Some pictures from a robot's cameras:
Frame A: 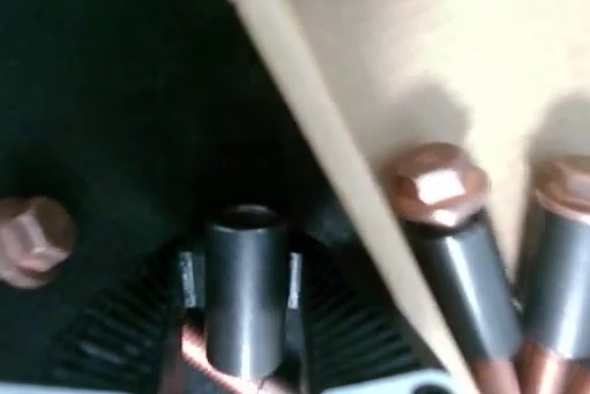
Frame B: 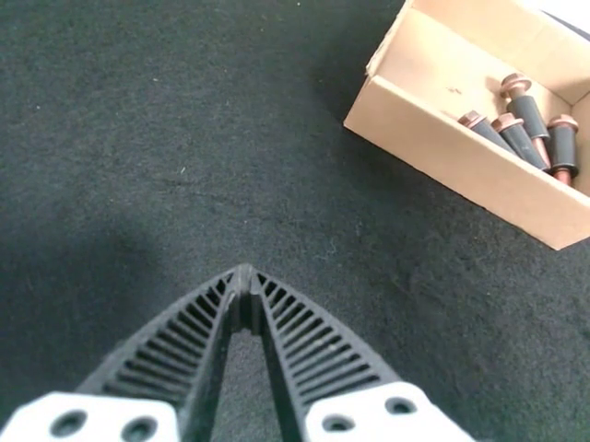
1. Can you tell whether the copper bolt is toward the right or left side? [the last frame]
Right.
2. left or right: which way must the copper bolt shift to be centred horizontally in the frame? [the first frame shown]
Right.
